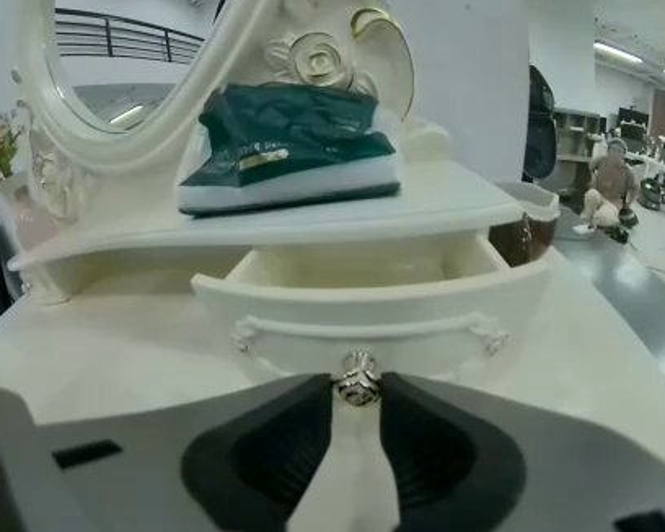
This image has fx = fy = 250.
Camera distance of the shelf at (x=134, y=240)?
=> about 17.7 centimetres
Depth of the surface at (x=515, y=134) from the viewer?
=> about 22.1 centimetres
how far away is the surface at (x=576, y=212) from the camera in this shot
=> about 188.8 centimetres
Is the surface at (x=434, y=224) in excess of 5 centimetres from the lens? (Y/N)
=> Y
